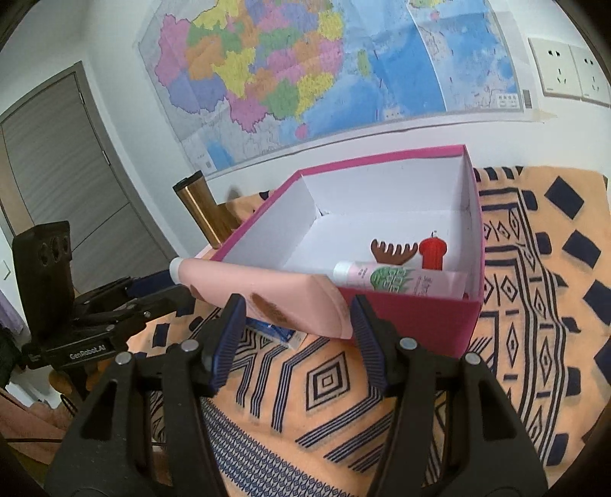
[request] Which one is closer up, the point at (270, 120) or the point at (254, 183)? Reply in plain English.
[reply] The point at (270, 120).
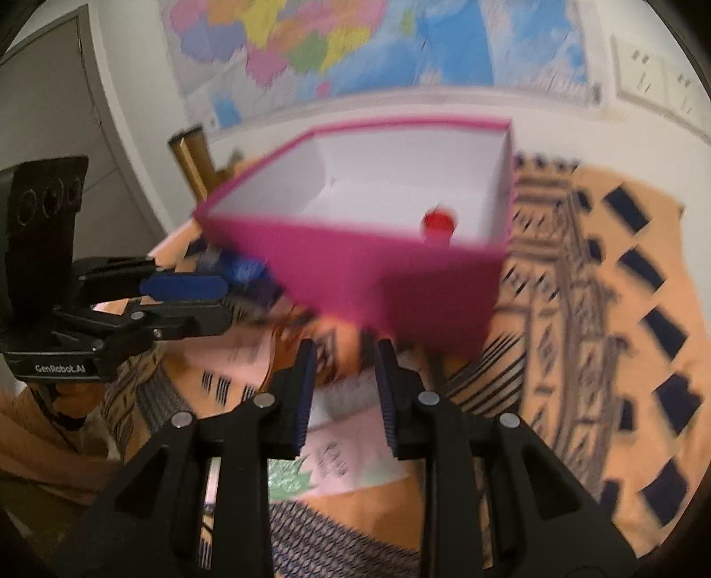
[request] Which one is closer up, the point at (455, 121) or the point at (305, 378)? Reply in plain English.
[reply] The point at (305, 378).
